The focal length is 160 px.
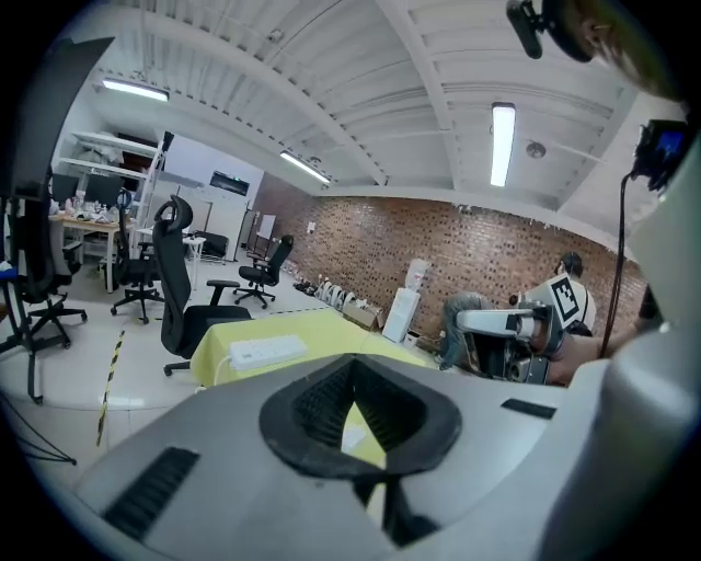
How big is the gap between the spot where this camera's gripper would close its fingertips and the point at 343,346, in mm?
561

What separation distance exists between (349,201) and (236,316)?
333.0cm

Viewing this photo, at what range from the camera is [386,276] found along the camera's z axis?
2.911m

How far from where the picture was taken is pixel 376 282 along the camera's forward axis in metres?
3.013

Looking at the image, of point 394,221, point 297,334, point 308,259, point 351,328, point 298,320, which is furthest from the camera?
point 308,259

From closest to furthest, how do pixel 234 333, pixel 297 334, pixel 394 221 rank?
1. pixel 234 333
2. pixel 297 334
3. pixel 394 221

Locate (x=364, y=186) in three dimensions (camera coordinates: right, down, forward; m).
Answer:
(0.294, -1.857, 3.380)

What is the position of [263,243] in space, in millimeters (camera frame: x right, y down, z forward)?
(-3107, -994, 5457)

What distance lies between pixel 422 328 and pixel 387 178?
2.933 m

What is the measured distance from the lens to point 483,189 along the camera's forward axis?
203.0 cm

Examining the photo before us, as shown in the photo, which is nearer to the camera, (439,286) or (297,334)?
(297,334)

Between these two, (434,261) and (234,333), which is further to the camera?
(434,261)

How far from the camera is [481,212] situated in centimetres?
204.0

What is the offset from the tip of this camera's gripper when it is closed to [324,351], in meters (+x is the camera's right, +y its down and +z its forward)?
(-0.100, 0.229, 0.440)

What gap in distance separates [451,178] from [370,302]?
2652 millimetres

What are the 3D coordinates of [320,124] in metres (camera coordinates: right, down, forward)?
(-0.404, -1.967, 1.756)

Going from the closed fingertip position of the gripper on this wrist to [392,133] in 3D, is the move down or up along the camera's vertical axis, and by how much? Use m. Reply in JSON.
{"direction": "up", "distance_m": 1.963}

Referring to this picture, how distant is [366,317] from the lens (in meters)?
2.534

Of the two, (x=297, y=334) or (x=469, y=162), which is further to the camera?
(x=469, y=162)

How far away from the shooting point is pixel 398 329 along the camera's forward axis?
2378 mm

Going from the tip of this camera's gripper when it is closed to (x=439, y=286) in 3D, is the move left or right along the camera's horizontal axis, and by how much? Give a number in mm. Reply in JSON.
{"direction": "right", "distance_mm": 1357}

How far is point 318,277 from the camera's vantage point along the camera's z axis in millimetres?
3903

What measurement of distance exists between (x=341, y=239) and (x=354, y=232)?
0.360m

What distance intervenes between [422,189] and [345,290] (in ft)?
8.015

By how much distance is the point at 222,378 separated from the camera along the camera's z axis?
0.343 meters

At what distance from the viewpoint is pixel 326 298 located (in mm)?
3251

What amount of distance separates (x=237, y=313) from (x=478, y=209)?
3.205 metres
